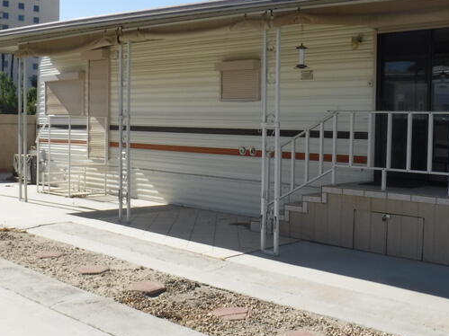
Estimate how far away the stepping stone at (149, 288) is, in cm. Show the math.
Endpoints: (128, 286), (165, 290)
Physical span ≈ 34.4 cm
Span in the image = √((165 - 128)² + (290 - 286)²) = 37 px
Focal length ≈ 590 px
Distance from the camera = focal length · physical span / span in the image = 590 · 34.4 / 37 = 548.5 cm
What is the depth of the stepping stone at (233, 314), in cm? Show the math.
Endpoints: (212, 313), (250, 313)
Physical span ≈ 30.7 cm
Span in the image = 250 - 212 = 38 px
Distance from the camera = focal length · physical span / span in the image = 590 · 30.7 / 38 = 476.7 cm
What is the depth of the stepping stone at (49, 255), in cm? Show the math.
Endpoints: (35, 255), (63, 254)
Physical span ≈ 31.1 cm
Span in the image = √((63 - 35)² + (255 - 254)²) = 28 px
Distance from the camera = focal length · physical span / span in the image = 590 · 31.1 / 28 = 655.3 cm
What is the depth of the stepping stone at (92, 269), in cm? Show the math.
Endpoints: (76, 270), (108, 269)
Physical span ≈ 32.6 cm
Span in the image = √((108 - 76)² + (270 - 269)²) = 32 px
Distance from the camera = focal length · physical span / span in the image = 590 · 32.6 / 32 = 601.1 cm
